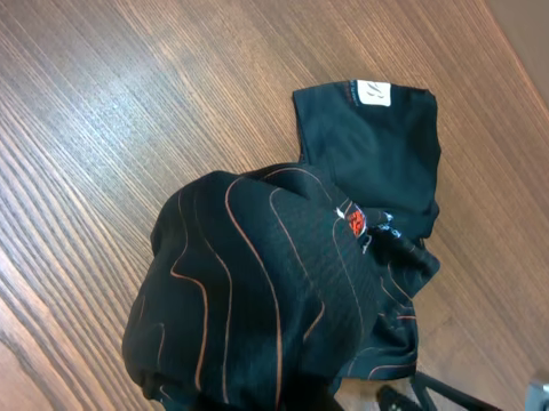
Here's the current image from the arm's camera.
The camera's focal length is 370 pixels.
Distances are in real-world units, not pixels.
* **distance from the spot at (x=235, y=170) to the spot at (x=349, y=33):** 19.8 centimetres
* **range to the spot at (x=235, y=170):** 34.2 centimetres
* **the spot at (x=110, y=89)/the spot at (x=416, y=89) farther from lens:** the spot at (x=416, y=89)
